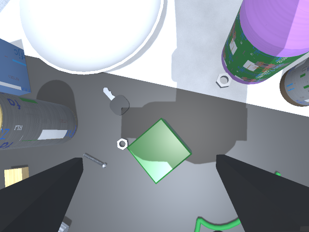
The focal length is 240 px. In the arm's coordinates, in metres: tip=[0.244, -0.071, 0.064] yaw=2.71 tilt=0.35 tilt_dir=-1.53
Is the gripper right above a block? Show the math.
Block: at (159, 150)
Where the gripper would land: (165, 150)
Gap right in the image: about -0.006 m
Gap up in the image: about -0.001 m
Image right, in the arm's axes = (cos(yaw), sin(yaw)) = (cos(2.71), sin(2.71)) = (-0.908, 0.418)
Image up, in the arm's axes = (-sin(yaw), cos(yaw)) = (-0.418, -0.908)
Move = gap right * image right + gap up * image up = -0.006 * (-0.908, 0.418) + (-0.001) * (-0.418, -0.908) = (0.006, -0.002) m
Target = tip + move = (0.244, -0.071) + (0.006, -0.002) = (0.250, -0.073) m
Length of the move = sqrt(0.006^2 + (-0.002)^2) = 0.006 m
Lined up (within 0.02 m)? 0.006 < 0.02, so yes
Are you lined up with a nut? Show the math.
Nut: at (120, 145)
Where the gripper would land: (165, 150)
Gap right in the image: about -0.063 m
Gap up in the image: about 0.003 m
Image right, in the arm's axes = (cos(yaw), sin(yaw)) = (cos(2.71), sin(2.71)) = (-0.908, 0.418)
Image up, in the arm's axes = (-sin(yaw), cos(yaw)) = (-0.418, -0.908)
Move = gap right * image right + gap up * image up = -0.063 * (-0.908, 0.418) + 0.003 * (-0.418, -0.908) = (0.056, -0.029) m
Target = tip + move = (0.244, -0.071) + (0.056, -0.029) = (0.300, -0.100) m
Length of the move = sqrt(0.056^2 + (-0.029)^2) = 0.063 m
Lined up (within 0.02 m)? 0.063 >= 0.02, so no
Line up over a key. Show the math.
Key: at (117, 103)
Where the gripper would land: (165, 150)
Gap right in the image: about -0.066 m
Gap up in the image: about 0.057 m
Image right, in the arm's axes = (cos(yaw), sin(yaw)) = (cos(2.71), sin(2.71)) = (-0.908, 0.418)
Image up, in the arm's axes = (-sin(yaw), cos(yaw)) = (-0.418, -0.908)
Move = gap right * image right + gap up * image up = -0.066 * (-0.908, 0.418) + 0.057 * (-0.418, -0.908) = (0.036, -0.079) m
Target = tip + move = (0.244, -0.071) + (0.036, -0.079) = (0.280, -0.150) m
Length of the move = sqrt(0.036^2 + (-0.079)^2) = 0.087 m
Lined up to begin with (within 0.02 m)? 0.087 >= 0.02, so no
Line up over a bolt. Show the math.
Bolt: at (95, 160)
Where the gripper would land: (165, 150)
Gap right in the image: about -0.096 m
Gap up in the image: about -0.017 m
Image right, in the arm's axes = (cos(yaw), sin(yaw)) = (cos(2.71), sin(2.71)) = (-0.908, 0.418)
Image up, in the arm's axes = (-sin(yaw), cos(yaw)) = (-0.418, -0.908)
Move = gap right * image right + gap up * image up = -0.096 * (-0.908, 0.418) + (-0.017) * (-0.418, -0.908) = (0.094, -0.025) m
Target = tip + move = (0.244, -0.071) + (0.094, -0.025) = (0.338, -0.096) m
Length of the move = sqrt(0.094^2 + (-0.025)^2) = 0.097 m
Lined up to begin with (within 0.02 m)? 0.097 >= 0.02, so no
